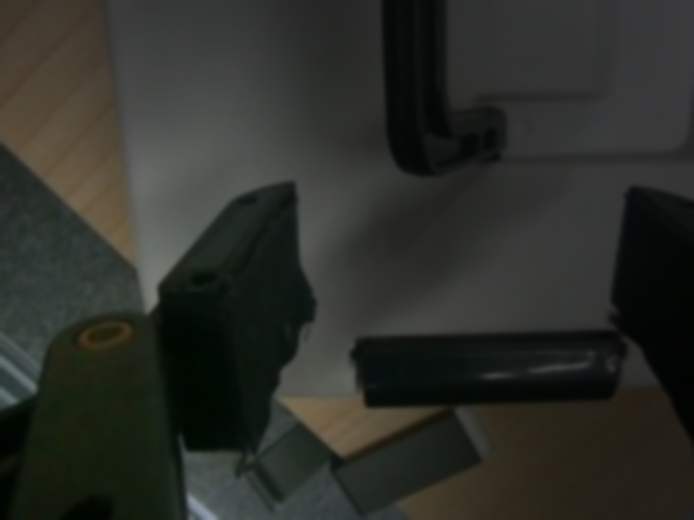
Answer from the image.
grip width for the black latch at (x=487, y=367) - 0.019 meters.
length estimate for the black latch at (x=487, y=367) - 0.069 meters.
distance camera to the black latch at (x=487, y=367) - 0.148 meters.
